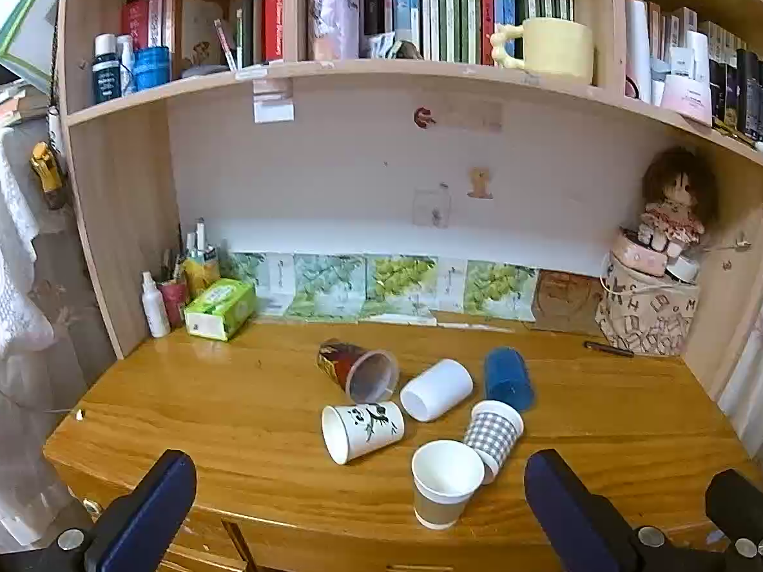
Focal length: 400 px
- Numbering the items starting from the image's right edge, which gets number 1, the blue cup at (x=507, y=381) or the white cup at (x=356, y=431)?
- The blue cup.
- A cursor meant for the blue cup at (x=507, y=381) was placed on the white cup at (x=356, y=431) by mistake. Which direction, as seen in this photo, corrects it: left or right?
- Right.
